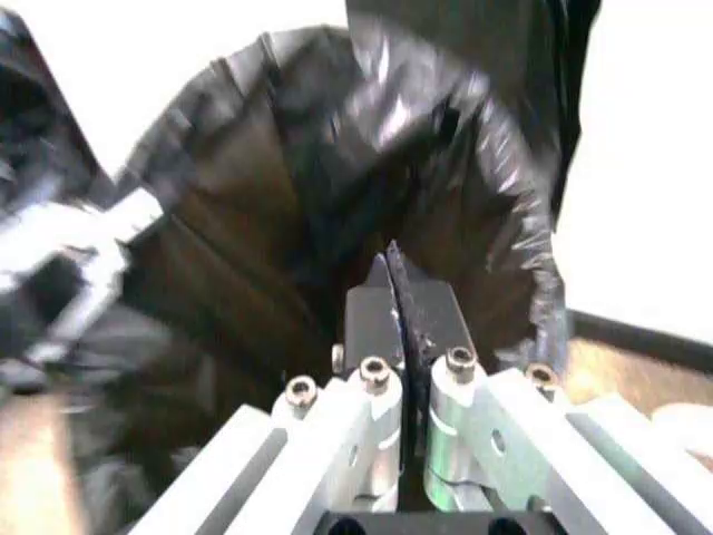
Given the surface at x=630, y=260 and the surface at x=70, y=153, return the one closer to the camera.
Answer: surface at x=630, y=260
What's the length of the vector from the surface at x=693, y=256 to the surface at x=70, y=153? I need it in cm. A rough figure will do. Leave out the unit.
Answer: 112
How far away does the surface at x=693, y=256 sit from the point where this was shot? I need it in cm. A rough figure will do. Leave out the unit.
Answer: 49
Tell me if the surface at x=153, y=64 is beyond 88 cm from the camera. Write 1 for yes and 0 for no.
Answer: 0
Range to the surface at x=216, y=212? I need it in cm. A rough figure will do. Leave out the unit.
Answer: 24
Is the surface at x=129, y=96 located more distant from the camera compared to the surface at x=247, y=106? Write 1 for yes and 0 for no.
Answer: 1
